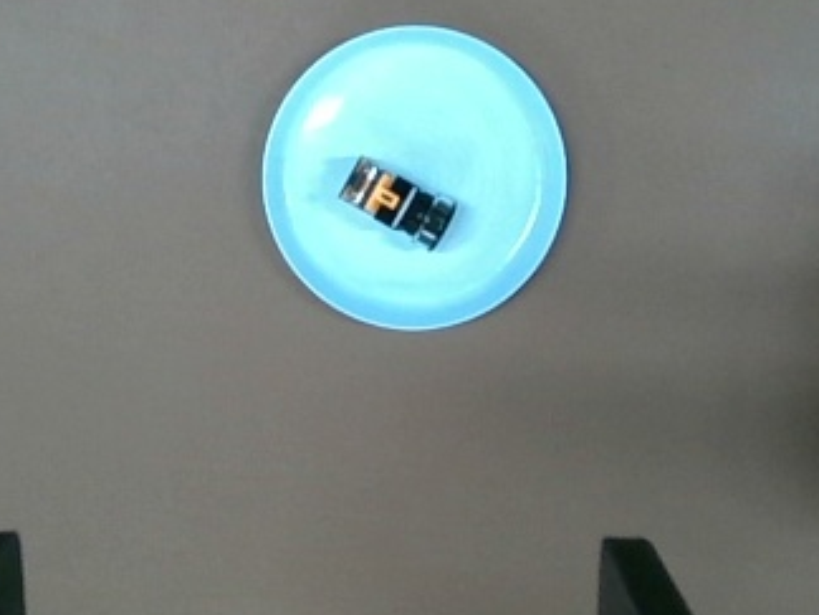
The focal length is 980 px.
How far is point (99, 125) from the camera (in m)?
0.623
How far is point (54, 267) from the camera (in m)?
0.630
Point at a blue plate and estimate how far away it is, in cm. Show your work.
Position in the image: (418, 97)
Endpoints: (307, 285), (522, 70)
Size in the image = sqrt((522 - 307)^2 + (285 - 70)^2) = 304 px
Physical size: about 18.6 cm
Depth = focal length * physical size / size in the image = 980 * 18.6 / 304 = 60.0 cm
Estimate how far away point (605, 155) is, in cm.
61.3
